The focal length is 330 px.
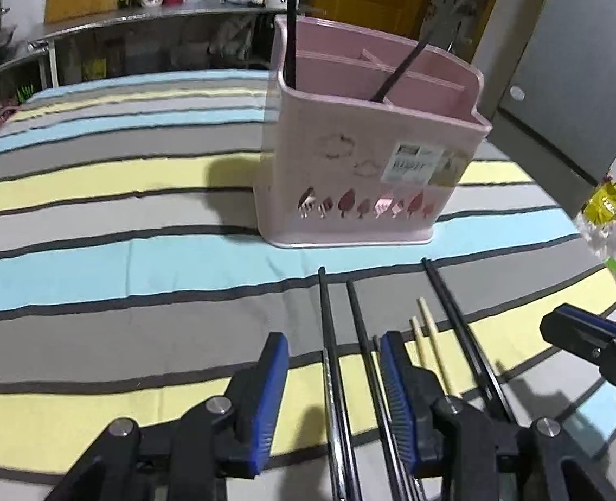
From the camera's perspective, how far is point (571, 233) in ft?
1.05

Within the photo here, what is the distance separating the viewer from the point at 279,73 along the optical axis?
173 mm

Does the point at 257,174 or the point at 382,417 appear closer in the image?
the point at 382,417

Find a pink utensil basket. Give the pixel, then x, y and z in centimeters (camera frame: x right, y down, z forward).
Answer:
(364, 153), at (3.3, -5.8, 19.3)

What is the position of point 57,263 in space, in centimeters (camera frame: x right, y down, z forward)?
(-17.3, 0.8, 18.3)

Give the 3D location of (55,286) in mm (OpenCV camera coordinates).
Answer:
(-166, 23, 172)

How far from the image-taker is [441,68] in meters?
0.23

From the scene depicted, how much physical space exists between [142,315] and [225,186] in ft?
0.42

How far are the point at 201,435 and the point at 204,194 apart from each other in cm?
21.4

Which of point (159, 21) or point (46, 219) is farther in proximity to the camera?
point (159, 21)

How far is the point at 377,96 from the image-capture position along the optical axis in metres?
0.20

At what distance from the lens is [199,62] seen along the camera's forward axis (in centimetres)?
130.7

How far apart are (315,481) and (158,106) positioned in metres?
0.41

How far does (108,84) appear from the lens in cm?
41.7

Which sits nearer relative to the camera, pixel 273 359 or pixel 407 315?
pixel 273 359

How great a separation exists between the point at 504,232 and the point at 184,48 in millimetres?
1521

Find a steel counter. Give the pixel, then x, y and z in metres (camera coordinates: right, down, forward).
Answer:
(146, 18), at (-0.548, -0.758, 0.804)

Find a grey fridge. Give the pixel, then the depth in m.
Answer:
[591, 71], 0.675 m

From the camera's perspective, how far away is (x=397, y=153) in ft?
0.64

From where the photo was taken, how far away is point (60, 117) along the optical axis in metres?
0.31
